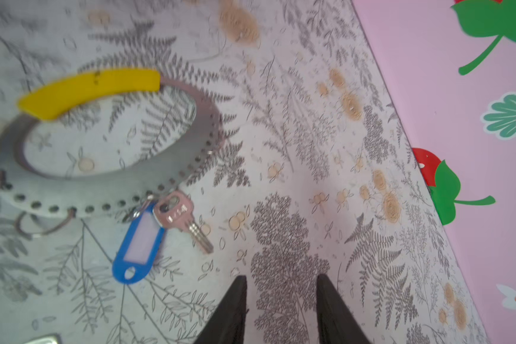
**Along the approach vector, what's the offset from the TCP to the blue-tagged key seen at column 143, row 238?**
approx. 44 millimetres

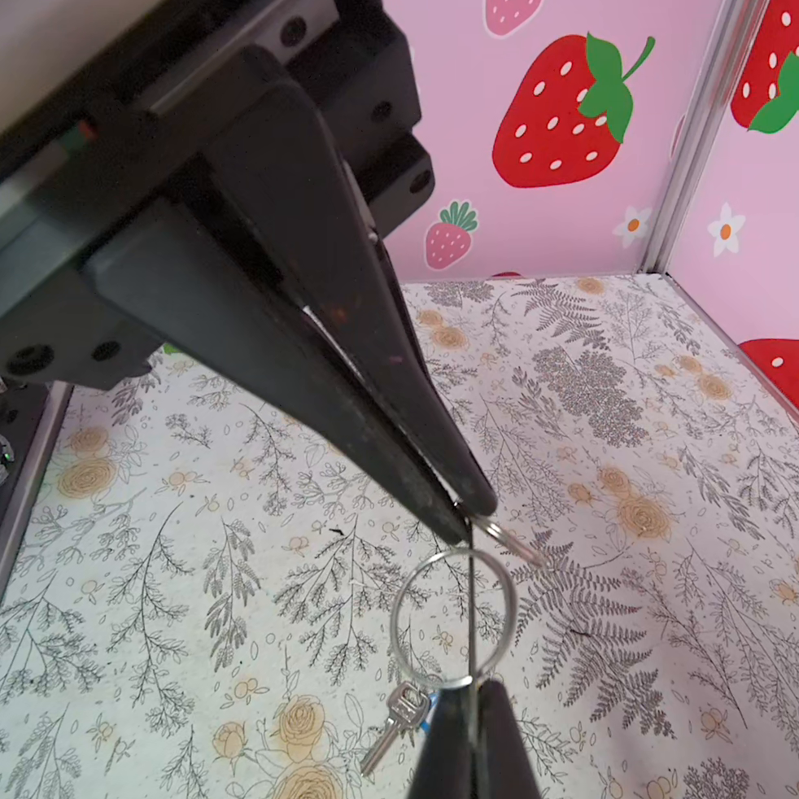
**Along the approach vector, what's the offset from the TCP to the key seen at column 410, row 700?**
approx. 167 millimetres

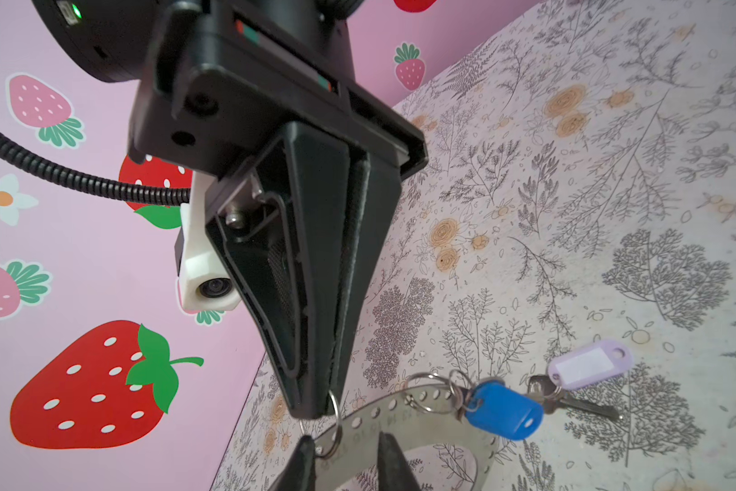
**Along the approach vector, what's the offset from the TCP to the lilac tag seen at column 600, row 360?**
approx. 95 millimetres

